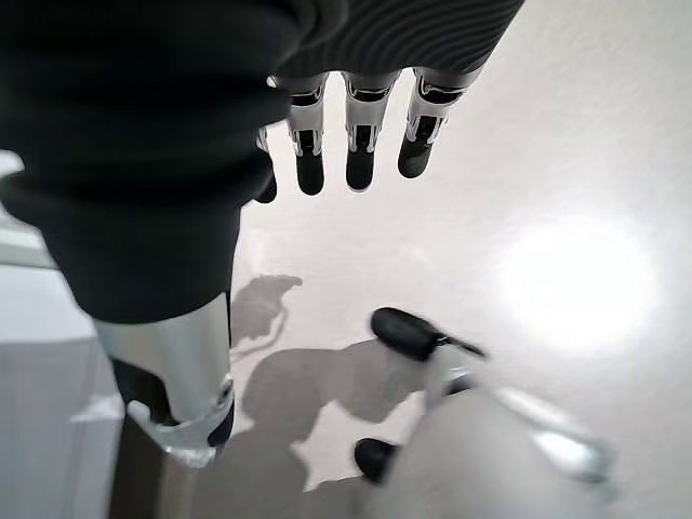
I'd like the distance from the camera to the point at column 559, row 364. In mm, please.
540mm

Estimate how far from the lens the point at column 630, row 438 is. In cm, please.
50cm

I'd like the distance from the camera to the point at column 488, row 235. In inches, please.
23in

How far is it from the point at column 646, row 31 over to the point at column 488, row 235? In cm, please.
45cm

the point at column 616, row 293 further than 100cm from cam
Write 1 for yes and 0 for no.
0

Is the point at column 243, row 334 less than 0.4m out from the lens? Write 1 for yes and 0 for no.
0

